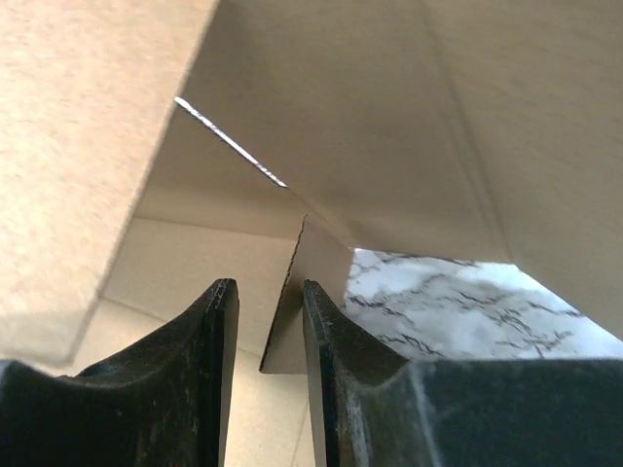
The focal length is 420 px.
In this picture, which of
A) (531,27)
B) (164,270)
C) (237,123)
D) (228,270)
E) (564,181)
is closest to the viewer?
(531,27)

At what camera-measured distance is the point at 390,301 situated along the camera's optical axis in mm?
180

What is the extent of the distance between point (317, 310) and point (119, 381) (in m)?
0.057

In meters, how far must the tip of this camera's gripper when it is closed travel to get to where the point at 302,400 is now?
0.066

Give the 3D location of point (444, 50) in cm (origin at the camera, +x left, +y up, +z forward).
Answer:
(-2.1, 2.9, 6.7)

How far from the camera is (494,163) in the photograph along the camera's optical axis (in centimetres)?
9.2

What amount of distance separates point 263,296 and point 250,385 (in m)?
0.043

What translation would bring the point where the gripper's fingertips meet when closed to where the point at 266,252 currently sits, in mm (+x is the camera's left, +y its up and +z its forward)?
(9, 10, 71)

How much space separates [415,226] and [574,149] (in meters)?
0.071

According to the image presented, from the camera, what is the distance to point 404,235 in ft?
0.518

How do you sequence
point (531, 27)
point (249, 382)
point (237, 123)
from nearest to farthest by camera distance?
1. point (531, 27)
2. point (237, 123)
3. point (249, 382)

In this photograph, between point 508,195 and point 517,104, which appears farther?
point 508,195

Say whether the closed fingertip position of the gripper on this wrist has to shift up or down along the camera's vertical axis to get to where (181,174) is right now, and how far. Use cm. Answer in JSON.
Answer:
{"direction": "up", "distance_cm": 4.3}

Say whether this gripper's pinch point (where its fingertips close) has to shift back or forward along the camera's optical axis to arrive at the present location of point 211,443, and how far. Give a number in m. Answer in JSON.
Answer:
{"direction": "back", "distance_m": 0.052}

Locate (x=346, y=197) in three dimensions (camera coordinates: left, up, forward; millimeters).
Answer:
(-11, 12, 137)

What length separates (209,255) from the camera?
0.239 m

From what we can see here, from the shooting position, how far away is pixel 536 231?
11.3 cm

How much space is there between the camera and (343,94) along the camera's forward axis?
86mm

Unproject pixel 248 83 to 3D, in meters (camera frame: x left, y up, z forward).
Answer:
(0.014, 0.032, 0.090)

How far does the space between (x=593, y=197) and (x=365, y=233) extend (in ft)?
0.292

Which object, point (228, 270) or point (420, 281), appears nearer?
point (420, 281)

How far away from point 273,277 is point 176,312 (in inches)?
2.67

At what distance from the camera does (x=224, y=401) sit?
115 millimetres

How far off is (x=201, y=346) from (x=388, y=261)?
11.4 centimetres

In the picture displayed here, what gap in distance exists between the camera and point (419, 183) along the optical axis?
4.42 inches

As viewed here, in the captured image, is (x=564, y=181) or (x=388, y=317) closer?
(x=564, y=181)

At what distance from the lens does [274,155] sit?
0.122 meters
